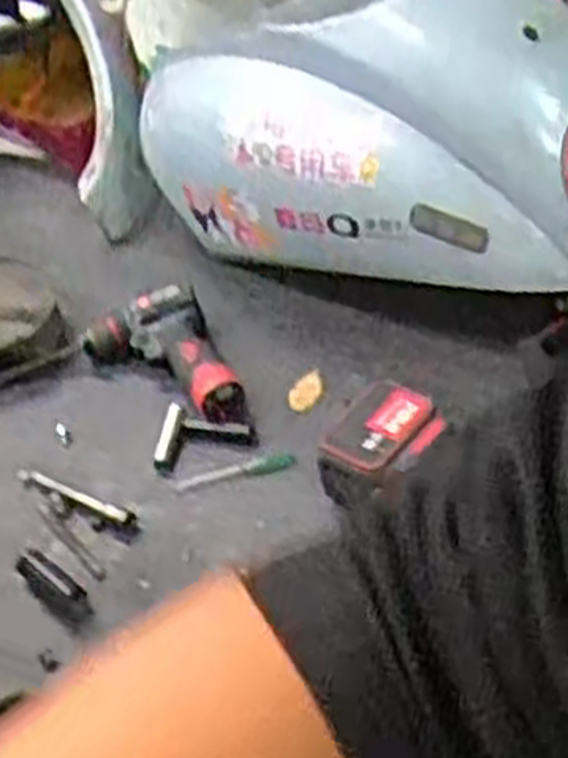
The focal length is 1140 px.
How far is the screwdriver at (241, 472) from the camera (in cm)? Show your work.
Edges: (172, 484), (296, 459)
Real size across the view ≈ 12.8 cm
Size in the image = sqrt((296 - 172)^2 + (484 - 459)^2) = 126 px
Depth = focal length * real size / size in the image = 1140 * 12.8 / 126 = 115.8 cm
